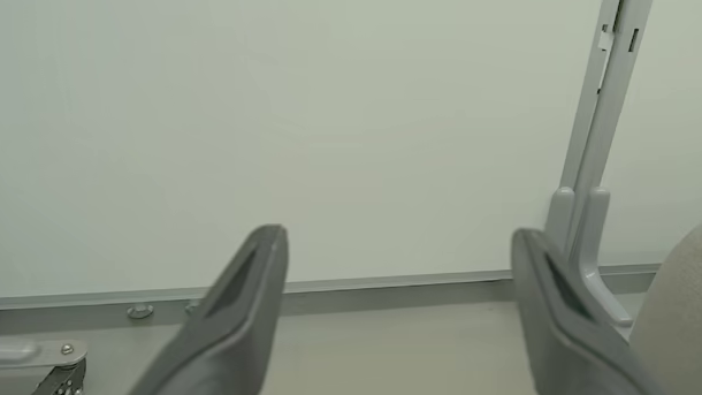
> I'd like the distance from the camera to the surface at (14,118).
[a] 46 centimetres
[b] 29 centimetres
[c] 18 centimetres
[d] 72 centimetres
d
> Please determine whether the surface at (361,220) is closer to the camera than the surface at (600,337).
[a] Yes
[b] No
b
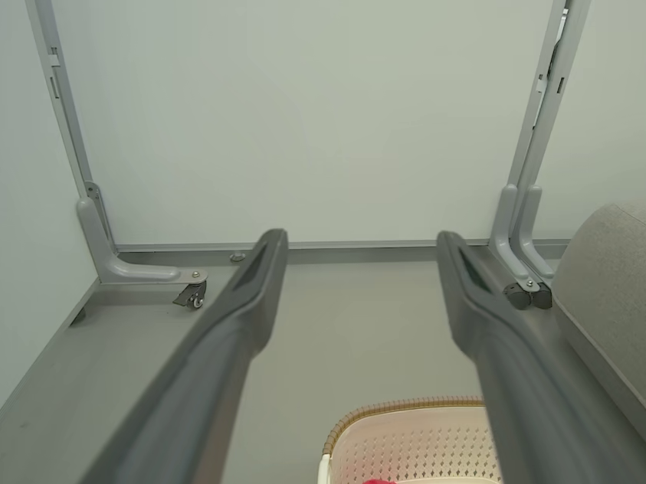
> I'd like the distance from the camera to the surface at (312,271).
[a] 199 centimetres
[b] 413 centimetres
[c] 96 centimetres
c
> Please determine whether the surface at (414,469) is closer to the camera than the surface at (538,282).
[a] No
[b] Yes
b
